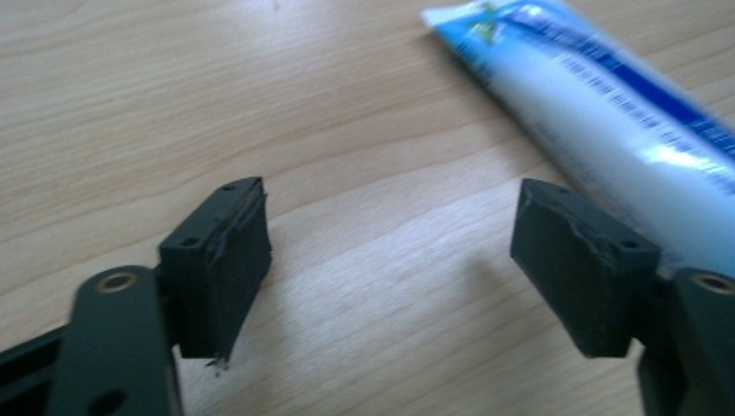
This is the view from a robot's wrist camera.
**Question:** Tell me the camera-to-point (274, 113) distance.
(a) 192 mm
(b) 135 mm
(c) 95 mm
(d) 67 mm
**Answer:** b

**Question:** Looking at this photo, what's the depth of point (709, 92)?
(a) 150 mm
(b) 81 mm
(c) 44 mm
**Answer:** a

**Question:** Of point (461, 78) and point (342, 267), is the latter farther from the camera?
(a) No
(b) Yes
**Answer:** a

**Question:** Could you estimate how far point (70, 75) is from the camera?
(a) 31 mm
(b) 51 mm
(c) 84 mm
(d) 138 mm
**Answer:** d

